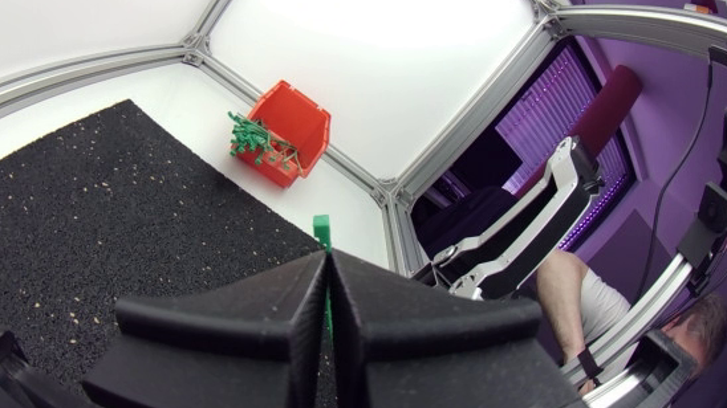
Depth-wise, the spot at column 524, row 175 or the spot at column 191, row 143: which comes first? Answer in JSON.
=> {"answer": "spot at column 191, row 143"}
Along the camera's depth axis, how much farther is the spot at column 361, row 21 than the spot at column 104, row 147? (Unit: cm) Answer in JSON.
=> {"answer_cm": 38}
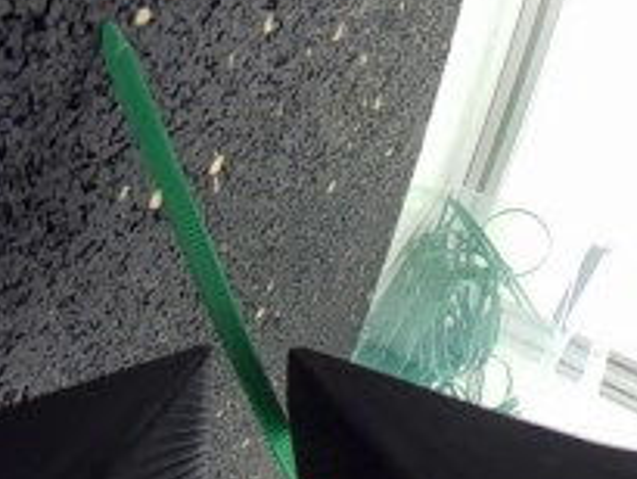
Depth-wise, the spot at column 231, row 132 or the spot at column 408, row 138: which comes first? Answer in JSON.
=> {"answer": "spot at column 231, row 132"}
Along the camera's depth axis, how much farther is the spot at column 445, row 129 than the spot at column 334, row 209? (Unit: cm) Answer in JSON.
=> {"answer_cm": 25}
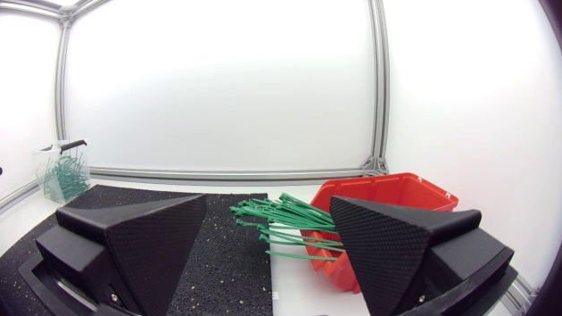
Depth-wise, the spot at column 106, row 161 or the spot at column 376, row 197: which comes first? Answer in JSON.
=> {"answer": "spot at column 376, row 197"}
